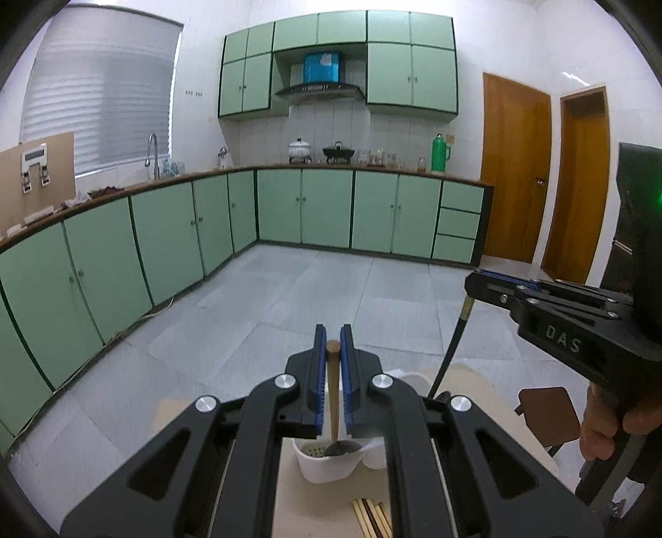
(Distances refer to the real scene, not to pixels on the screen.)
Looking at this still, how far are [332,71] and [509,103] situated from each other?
6.098ft

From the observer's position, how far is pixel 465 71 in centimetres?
172.8

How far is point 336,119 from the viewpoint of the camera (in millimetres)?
2307

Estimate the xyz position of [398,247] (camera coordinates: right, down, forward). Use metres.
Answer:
(0.571, -0.204, 2.162)

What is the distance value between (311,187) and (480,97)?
2022 millimetres

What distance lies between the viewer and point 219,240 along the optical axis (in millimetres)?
1840

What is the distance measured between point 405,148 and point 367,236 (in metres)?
1.024

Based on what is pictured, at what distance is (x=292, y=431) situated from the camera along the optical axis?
0.217 feet

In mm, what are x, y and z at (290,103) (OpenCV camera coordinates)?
(-446, -1783, 2263)

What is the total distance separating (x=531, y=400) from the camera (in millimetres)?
555

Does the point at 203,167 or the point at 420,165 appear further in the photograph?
the point at 203,167

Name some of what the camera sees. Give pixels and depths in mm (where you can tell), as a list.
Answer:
- spoon (333,385): 120 mm
- white utensil holder (329,466): 174 mm
- grey tiled floor (290,298): 1574 mm
- brown chair (546,414)
- black handle (451,348)
- light table (290,497)

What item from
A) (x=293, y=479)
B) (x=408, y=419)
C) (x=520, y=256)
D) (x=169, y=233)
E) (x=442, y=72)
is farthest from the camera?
(x=520, y=256)

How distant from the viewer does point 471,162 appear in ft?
7.051

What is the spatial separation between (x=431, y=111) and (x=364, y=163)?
0.786 metres

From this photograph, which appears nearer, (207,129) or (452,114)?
(452,114)

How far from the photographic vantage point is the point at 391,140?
7.449ft

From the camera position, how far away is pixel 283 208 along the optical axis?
2.290 metres
